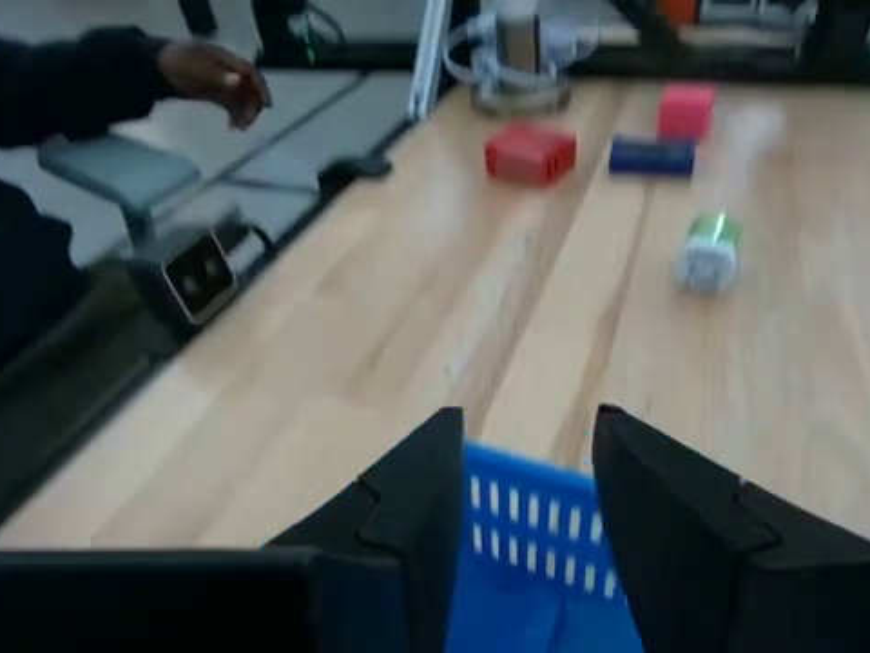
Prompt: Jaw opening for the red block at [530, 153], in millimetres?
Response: Just about 68 mm.

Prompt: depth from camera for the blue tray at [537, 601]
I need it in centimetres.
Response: It's roughly 20.6 cm from the lens.

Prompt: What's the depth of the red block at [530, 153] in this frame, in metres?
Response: Close to 0.429 m.

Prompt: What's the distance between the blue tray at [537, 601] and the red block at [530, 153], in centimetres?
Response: Around 31.7 cm.

